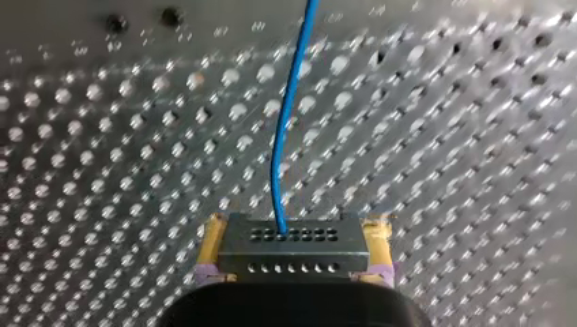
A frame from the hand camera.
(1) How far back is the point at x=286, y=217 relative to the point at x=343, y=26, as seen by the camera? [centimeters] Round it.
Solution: Roughly 5 centimeters
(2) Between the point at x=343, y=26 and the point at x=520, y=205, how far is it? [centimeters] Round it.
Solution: Roughly 15 centimeters
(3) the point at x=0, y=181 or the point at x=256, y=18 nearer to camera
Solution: The point at x=256, y=18
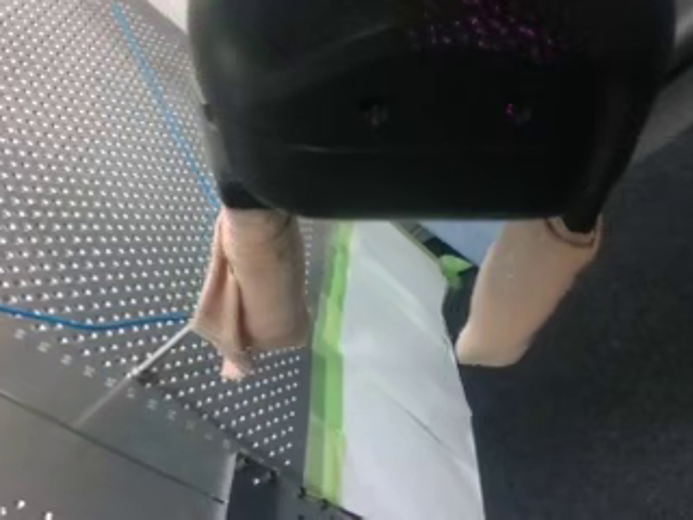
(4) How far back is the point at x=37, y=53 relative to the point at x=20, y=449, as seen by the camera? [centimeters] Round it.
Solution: Roughly 28 centimeters
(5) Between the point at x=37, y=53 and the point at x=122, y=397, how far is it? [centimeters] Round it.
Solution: Roughly 42 centimeters
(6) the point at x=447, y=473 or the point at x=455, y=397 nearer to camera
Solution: The point at x=447, y=473
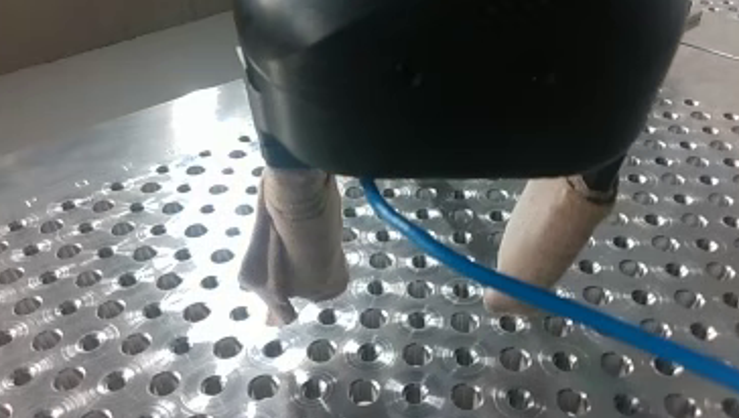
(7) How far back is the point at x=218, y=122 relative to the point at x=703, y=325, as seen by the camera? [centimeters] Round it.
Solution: Roughly 12 centimeters
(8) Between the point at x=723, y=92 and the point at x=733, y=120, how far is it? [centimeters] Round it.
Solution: Roughly 3 centimeters
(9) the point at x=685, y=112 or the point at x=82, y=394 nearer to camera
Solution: The point at x=82, y=394
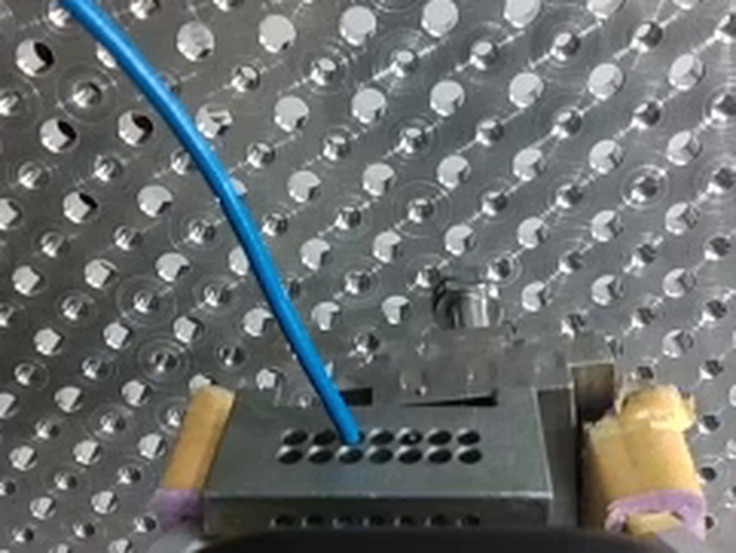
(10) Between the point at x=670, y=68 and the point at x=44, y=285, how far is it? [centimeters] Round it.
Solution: Roughly 18 centimeters
